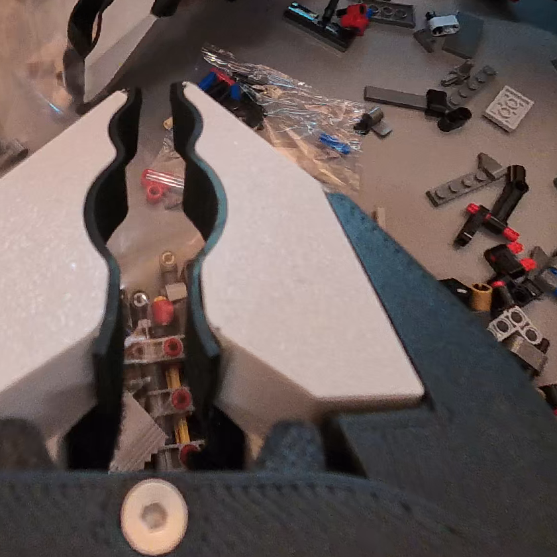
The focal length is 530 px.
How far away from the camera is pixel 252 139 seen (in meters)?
0.11

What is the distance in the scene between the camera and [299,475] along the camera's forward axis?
6.0 centimetres

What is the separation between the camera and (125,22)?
19.9 cm

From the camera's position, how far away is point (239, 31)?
28.1 cm

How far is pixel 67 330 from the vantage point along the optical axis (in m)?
0.07

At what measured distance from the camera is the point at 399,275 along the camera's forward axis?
87 mm

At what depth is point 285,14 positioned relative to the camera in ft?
0.95
